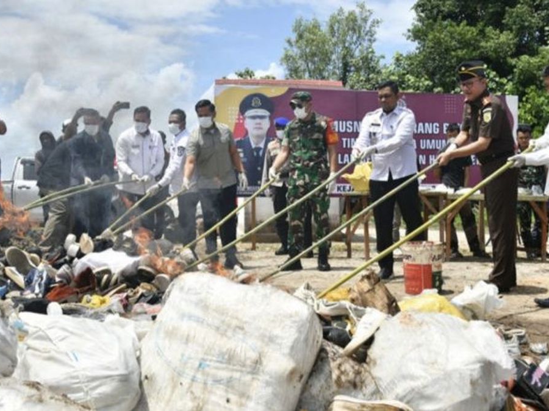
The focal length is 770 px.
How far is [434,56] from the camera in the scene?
21.2m

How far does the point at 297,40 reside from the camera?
49.8m

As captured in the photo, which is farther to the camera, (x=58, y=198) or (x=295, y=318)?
(x=58, y=198)

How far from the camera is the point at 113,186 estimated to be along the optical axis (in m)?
9.76

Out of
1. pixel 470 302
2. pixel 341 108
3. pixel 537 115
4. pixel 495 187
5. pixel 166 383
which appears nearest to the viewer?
pixel 166 383

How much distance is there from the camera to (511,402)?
3.40 meters

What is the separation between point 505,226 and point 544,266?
2.78 metres

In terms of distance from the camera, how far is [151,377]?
3062 millimetres

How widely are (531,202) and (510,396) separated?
6.34 metres

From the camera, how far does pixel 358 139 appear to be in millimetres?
7943

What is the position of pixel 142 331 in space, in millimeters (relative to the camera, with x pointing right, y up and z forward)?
(-612, -585, 3546)

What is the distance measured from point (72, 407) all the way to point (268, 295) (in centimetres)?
99

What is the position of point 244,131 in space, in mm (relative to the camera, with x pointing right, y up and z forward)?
(-502, 1237, 12751)

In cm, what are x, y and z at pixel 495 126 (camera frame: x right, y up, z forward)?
(183, 66, 637)

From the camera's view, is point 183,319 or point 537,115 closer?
point 183,319

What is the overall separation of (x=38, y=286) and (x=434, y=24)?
18192 millimetres

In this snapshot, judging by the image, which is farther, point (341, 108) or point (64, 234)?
point (341, 108)

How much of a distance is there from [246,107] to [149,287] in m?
7.10

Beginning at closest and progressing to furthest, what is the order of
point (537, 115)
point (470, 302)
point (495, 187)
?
point (470, 302) < point (495, 187) < point (537, 115)

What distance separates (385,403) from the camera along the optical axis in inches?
115

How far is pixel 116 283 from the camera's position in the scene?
20.5 ft

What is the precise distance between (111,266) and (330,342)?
336cm

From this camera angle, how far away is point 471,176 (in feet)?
46.4
